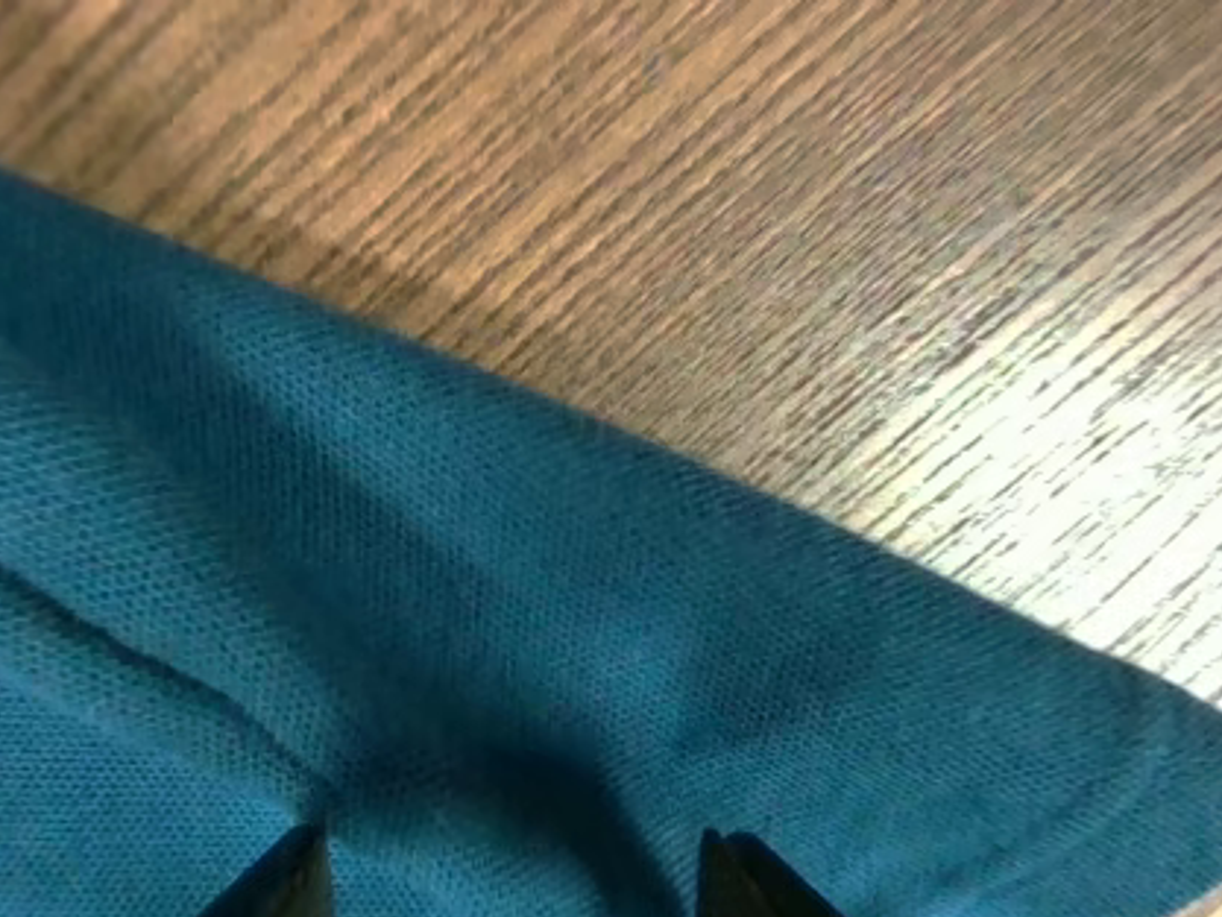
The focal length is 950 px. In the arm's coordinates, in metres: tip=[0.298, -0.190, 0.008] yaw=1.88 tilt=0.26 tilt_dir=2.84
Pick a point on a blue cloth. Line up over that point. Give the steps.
Blue cloth: pixel (121, 572)
Spot straight below the gripper: (521, 809)
Error right in the image ≈ -0.040 m
Error up in the image ≈ 0.030 m
Image right, in the arm's axes = (cos(yaw), sin(yaw)) = (cos(1.88), sin(1.88)) = (-0.304, 0.953)
Image up, in the arm's axes = (-sin(yaw), cos(yaw)) = (-0.953, -0.304)
Move = error right × image right + error up × image up = -0.040 × (-0.304, 0.953) + 0.030 × (-0.953, -0.304) = (-0.016, -0.047) m
Goal = tip + move = (0.298, -0.190) + (-0.016, -0.047) = (0.282, -0.237) m
Distance to move = √((-0.016)² + (-0.047)²) = 0.050 m
Lined up already (within 0.02 m)? 0.050 ≥ 0.02, so no
